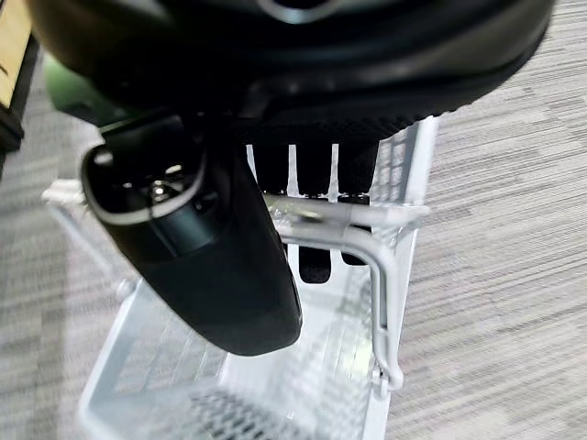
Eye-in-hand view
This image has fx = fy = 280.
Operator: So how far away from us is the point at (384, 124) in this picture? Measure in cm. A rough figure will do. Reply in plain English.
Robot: The point at (384, 124) lies at roughly 7 centimetres from the camera.
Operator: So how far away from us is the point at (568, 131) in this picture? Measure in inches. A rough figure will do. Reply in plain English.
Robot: Looking through the camera, the point at (568, 131) is about 31 inches away.
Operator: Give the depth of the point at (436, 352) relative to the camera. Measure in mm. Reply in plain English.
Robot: In camera coordinates, the point at (436, 352) has a depth of 565 millimetres.
